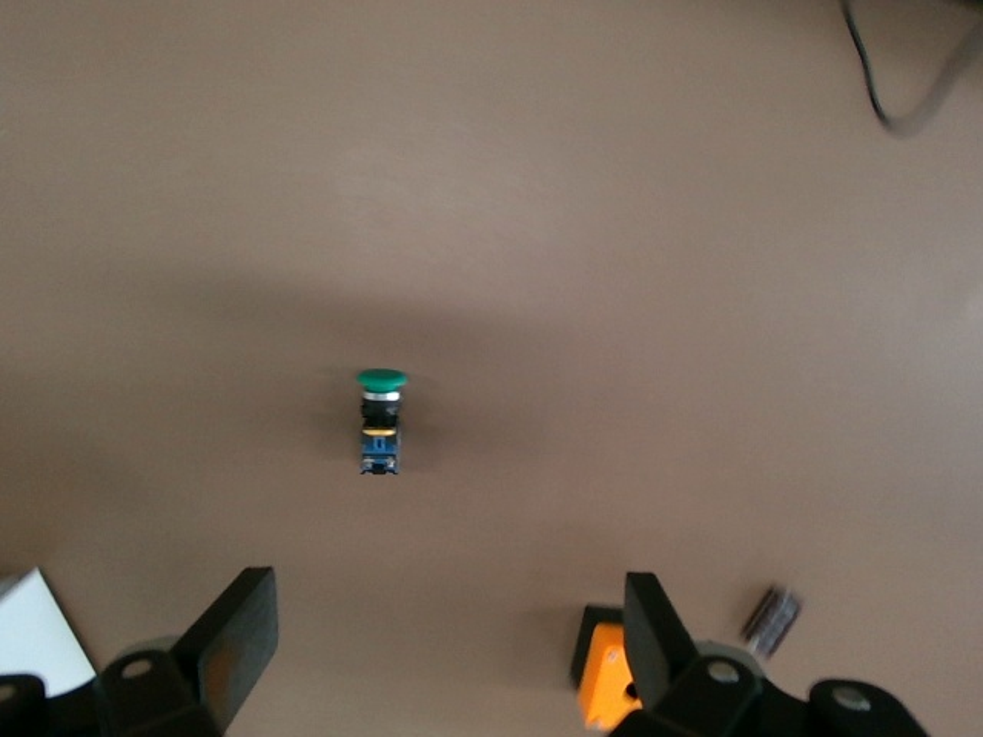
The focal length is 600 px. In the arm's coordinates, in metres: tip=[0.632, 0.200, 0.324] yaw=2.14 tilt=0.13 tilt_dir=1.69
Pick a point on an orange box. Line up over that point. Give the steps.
Orange box: pixel (602, 674)
Where the gripper would land: (429, 375)
Error right in the image ≈ 0.136 m
Error up in the image ≈ -0.252 m
Image right, in the arm's axes = (cos(yaw), sin(yaw)) = (cos(2.14), sin(2.14)) = (-0.539, 0.842)
Image up, in the arm's axes = (-sin(yaw), cos(yaw)) = (-0.842, -0.539)
Move = error right × image right + error up × image up = 0.136 × (-0.539, 0.842) + (-0.252) × (-0.842, -0.539) = (0.139, 0.250) m
Target = tip + move = (0.632, 0.200) + (0.139, 0.250) = (0.771, 0.450) m
Length of the move = √(0.139² + 0.250²) = 0.286 m
Lined up before the move (within 0.02 m)? 0.286 ≥ 0.02, so no
